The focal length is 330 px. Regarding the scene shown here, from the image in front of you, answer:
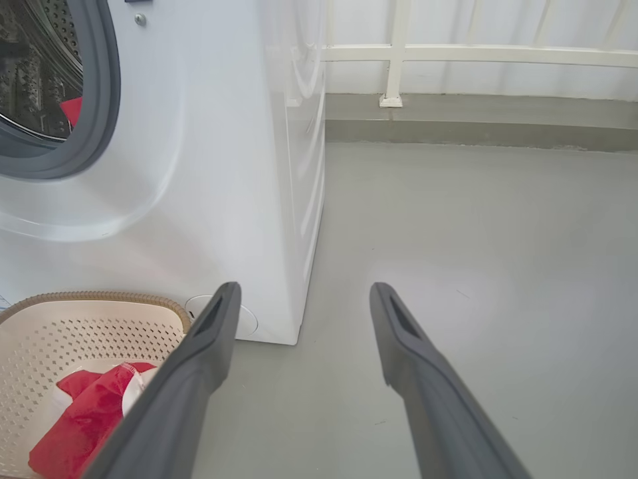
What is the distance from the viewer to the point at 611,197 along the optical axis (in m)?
0.79

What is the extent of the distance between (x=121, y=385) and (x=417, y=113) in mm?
1013

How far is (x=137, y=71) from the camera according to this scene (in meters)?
0.25

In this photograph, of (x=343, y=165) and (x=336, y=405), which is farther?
(x=343, y=165)

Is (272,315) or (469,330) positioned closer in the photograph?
(272,315)

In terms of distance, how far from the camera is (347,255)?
2.136 feet

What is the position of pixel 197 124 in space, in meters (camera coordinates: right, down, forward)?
(-0.099, -0.093, 0.259)

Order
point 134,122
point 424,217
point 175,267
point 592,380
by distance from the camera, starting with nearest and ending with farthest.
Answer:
1. point 134,122
2. point 175,267
3. point 592,380
4. point 424,217

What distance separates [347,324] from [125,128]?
40.5 centimetres

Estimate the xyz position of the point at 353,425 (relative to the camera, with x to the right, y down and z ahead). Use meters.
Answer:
(0.042, 0.232, 0.416)

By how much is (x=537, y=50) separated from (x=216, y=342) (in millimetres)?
1179

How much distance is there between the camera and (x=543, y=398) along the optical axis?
442 millimetres

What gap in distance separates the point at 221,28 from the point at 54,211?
1.062 ft

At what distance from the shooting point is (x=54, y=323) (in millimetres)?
430

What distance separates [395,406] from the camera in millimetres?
433

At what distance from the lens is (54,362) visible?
444 millimetres

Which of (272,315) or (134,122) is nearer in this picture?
(134,122)

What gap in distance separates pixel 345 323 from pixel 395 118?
700 millimetres

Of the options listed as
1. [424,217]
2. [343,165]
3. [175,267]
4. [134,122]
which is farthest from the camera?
[343,165]

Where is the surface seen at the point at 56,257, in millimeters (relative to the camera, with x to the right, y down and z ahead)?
(-348, 23, 403)

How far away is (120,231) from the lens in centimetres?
35.6

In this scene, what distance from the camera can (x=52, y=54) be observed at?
1.693 ft

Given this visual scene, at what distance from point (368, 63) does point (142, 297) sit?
0.95 m
